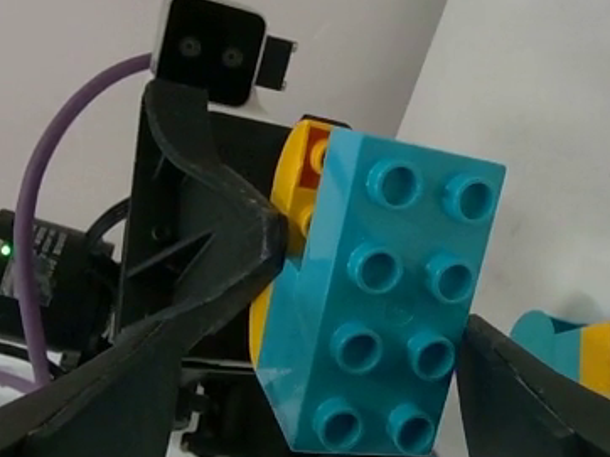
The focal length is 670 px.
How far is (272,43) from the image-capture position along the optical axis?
29.4 cm

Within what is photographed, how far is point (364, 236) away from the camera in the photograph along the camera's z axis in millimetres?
127

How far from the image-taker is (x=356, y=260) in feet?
0.408

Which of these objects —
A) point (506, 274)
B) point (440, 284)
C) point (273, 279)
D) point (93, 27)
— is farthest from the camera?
point (93, 27)

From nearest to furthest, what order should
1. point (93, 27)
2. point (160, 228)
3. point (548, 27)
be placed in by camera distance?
point (160, 228) < point (548, 27) < point (93, 27)

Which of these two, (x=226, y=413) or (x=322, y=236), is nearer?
(x=322, y=236)

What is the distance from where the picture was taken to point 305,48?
2.381 ft

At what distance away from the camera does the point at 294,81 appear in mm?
735

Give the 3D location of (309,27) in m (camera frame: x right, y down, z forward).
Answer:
(0.005, -0.215, 0.720)

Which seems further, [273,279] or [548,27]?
[548,27]

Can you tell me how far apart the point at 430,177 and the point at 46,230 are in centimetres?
22.3

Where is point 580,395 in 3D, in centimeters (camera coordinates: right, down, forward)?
(4.0, 2.4, 9.3)

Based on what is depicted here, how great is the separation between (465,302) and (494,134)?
0.392m

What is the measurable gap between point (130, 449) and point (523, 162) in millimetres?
387

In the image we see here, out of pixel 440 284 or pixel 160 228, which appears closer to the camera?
pixel 440 284

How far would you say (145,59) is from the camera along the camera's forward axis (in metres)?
0.323

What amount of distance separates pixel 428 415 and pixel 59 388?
73 millimetres

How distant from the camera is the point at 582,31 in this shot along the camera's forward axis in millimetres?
422

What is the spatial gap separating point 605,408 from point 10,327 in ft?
0.877

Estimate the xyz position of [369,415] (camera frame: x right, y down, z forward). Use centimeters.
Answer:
(1.3, 3.8, 13.4)

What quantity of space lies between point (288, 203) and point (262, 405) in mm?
313

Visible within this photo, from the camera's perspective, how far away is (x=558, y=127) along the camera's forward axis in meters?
0.419

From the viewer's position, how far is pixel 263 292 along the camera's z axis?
18.0cm
